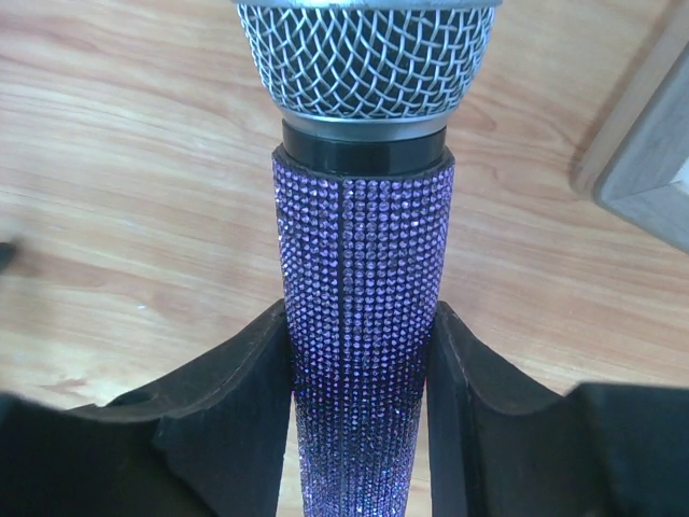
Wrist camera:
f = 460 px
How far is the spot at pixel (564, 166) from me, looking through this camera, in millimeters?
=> approximately 187 millimeters
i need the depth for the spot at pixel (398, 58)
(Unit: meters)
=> approximately 0.074 meters
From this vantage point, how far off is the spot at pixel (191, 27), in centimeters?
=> approximately 17.9 centimeters
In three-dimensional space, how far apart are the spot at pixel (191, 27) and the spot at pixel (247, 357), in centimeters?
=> approximately 14.1 centimeters
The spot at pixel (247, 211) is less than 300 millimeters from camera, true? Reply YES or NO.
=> YES
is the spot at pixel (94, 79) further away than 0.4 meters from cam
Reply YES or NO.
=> NO
